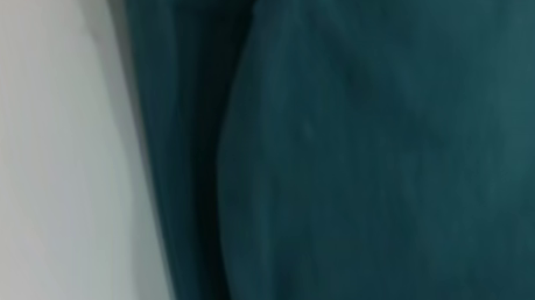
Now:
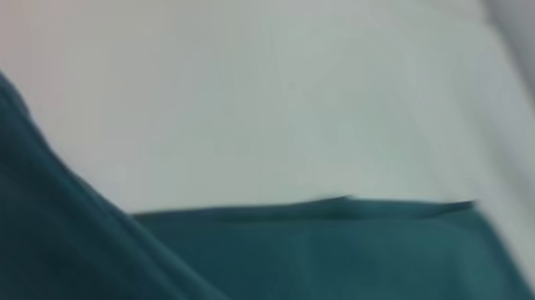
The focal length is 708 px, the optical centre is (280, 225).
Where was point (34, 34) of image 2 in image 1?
out of view
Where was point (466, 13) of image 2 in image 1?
out of view
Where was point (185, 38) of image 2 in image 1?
out of view
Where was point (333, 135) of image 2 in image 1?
out of view
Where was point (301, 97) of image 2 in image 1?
out of view
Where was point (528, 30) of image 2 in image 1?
out of view
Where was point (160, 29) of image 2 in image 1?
out of view
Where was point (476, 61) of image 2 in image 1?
out of view
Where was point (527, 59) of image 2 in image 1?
out of view
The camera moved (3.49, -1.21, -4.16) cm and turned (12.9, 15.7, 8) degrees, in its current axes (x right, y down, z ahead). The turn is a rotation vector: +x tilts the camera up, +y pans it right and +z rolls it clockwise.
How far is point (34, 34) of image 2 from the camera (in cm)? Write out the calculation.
Same point in image 1: out of view, so can't triangulate
Depth by eye ~ 31.8 cm
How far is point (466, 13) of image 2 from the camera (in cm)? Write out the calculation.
Same point in image 1: out of view, so can't triangulate
Depth by eye ~ 85.0 cm
